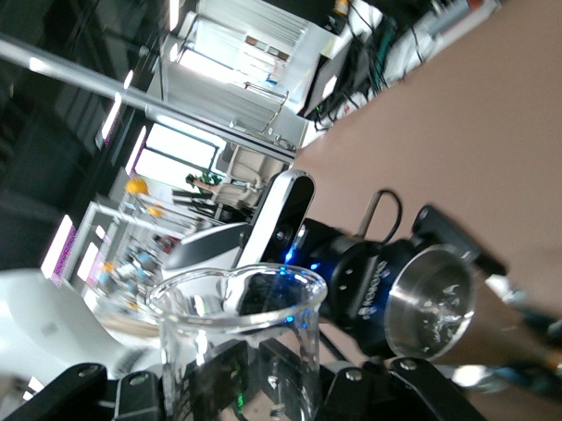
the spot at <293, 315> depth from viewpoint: 10 cm
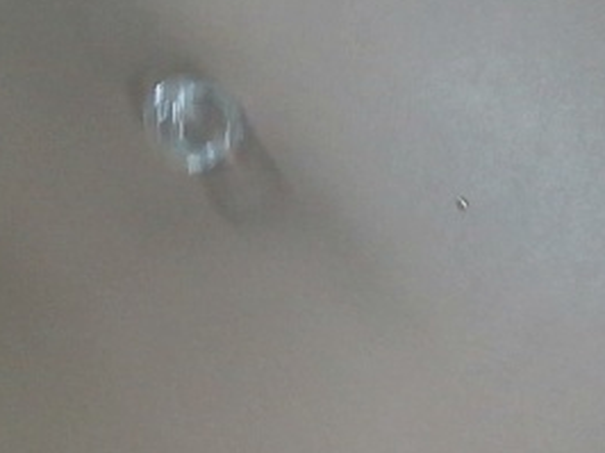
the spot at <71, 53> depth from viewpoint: 59 cm
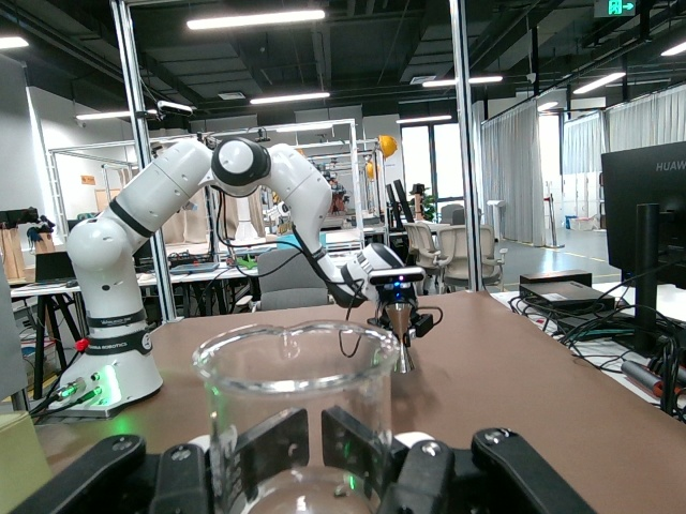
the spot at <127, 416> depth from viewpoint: 83 cm
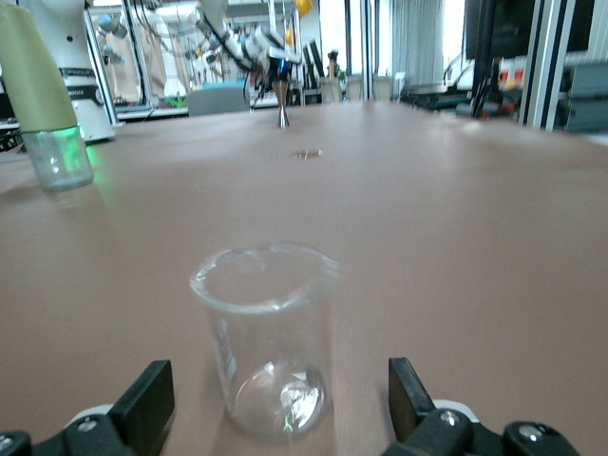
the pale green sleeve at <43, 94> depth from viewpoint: 49 cm
